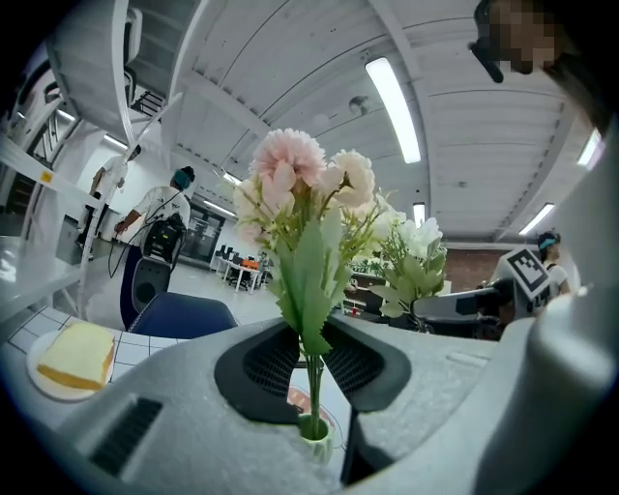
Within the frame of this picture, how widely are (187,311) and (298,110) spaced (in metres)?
2.24

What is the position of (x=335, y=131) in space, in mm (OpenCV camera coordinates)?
(351, -1518, 1688)

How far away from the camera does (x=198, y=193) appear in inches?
155.49

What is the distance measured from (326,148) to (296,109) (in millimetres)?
728

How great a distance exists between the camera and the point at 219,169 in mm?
2949

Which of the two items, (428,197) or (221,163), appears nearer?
(428,197)

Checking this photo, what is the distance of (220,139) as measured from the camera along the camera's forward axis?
82.37 inches

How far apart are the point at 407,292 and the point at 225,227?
17.406 ft

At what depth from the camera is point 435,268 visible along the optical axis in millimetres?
172

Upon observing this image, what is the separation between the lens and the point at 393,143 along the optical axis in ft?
5.17

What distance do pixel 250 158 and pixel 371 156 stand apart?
2.20 meters

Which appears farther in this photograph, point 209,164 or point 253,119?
point 209,164

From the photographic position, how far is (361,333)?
0.07 m

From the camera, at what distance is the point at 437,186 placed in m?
1.80

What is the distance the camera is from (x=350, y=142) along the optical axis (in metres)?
1.79

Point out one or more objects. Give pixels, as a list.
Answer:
- green stems (311, 382)
- small pale green vase (314, 448)

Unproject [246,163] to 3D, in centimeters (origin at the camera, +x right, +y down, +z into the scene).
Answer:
(-132.0, -166.7, 269.8)
